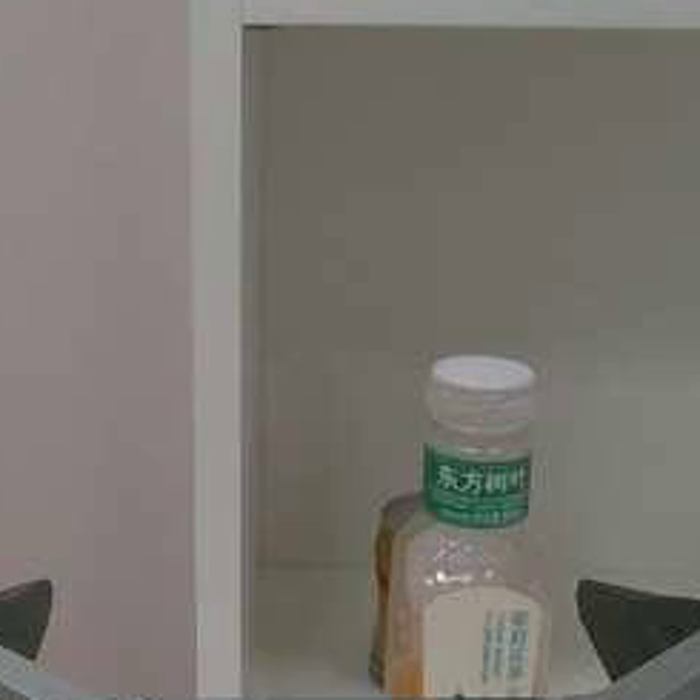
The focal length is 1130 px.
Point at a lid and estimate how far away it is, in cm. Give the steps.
Pixel: (472, 392)
Endpoints: (427, 392), (532, 392)
Size in the image = 532 − 427 = 105 px
True size ≈ 3.9 cm
Depth = focal length × true size ÷ size in the image = 1130 × 3.9 ÷ 105 = 42.0 cm
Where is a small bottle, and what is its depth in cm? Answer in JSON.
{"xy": [467, 607], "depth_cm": 42.0}
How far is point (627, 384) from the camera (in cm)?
67.3
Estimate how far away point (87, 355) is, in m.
0.686
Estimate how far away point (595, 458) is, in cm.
68.6
